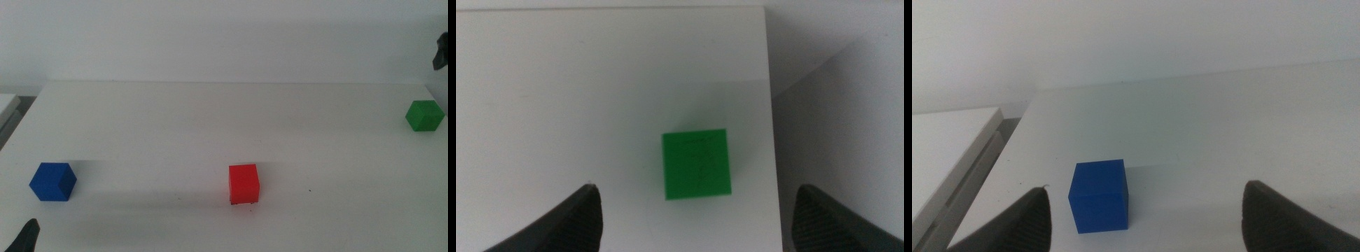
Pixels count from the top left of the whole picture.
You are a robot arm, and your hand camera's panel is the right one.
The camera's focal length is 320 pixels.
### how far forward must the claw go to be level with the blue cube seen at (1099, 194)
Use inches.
5.7 in forward.

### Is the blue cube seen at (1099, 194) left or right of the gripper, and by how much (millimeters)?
My estimate is 37 mm to the left.

